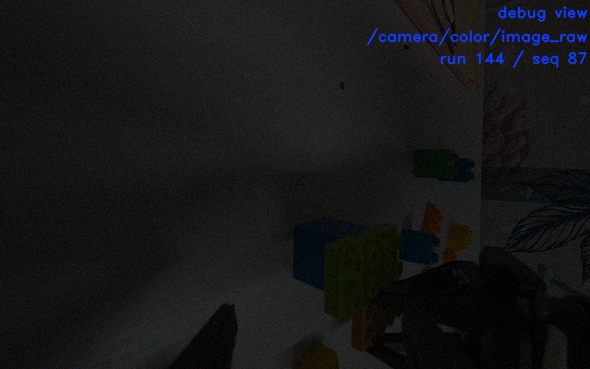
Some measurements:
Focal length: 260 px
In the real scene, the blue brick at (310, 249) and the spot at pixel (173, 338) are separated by 0.077m, point to point.
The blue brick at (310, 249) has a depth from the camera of 0.158m.
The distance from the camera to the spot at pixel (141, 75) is 0.102m.
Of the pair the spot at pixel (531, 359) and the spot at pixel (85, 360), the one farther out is the spot at pixel (531, 359).
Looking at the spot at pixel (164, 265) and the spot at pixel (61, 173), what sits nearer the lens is the spot at pixel (61, 173).
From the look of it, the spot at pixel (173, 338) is 0.120m from the camera.
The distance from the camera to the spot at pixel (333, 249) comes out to 0.119m.
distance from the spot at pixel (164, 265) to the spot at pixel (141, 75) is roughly 0.072m
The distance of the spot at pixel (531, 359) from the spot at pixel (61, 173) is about 0.218m.
